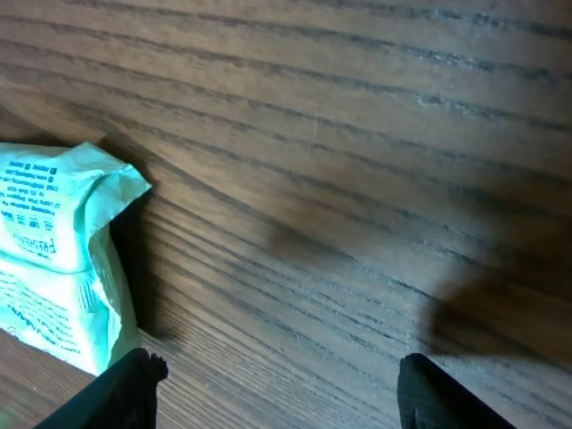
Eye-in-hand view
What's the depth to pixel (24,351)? 211 mm
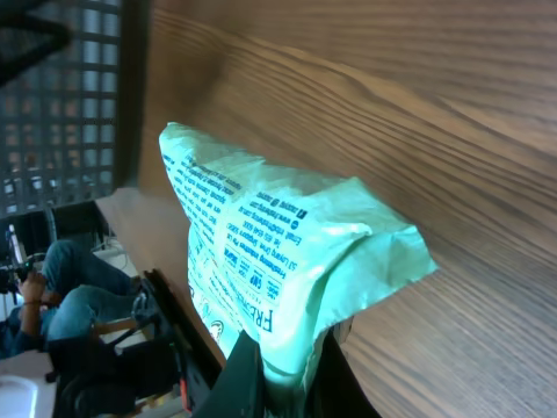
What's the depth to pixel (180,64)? 461 mm
